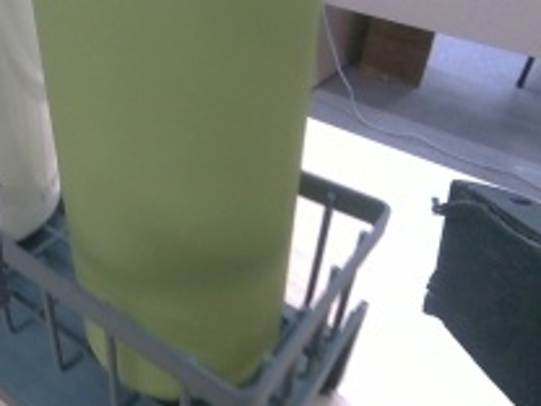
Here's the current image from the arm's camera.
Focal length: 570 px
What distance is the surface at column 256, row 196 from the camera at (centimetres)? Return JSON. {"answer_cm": 14.0}
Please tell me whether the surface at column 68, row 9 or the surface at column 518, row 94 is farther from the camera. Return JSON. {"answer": "surface at column 518, row 94"}
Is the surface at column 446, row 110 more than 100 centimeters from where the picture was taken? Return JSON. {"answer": true}
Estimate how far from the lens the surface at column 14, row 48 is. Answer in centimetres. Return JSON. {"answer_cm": 18.6}
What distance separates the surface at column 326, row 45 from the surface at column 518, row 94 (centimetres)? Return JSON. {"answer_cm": 69.9}
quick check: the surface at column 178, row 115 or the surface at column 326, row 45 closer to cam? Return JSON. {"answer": "surface at column 178, row 115"}
